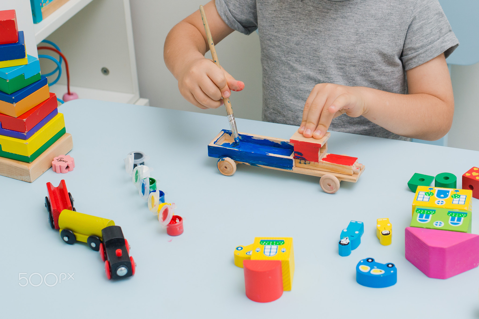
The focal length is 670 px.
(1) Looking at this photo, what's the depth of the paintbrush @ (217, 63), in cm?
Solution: The depth is 97.8 cm.
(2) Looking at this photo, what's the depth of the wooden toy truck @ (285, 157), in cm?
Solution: The depth is 90.6 cm.
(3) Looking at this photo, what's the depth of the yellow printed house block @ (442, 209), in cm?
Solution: The depth is 77.7 cm.
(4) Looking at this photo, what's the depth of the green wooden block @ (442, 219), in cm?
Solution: The depth is 76.4 cm.
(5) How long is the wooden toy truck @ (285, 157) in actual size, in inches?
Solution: About 8.5 in, I think.
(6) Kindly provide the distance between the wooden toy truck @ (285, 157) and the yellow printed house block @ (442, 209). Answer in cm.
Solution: Around 22.4 cm, point to point.
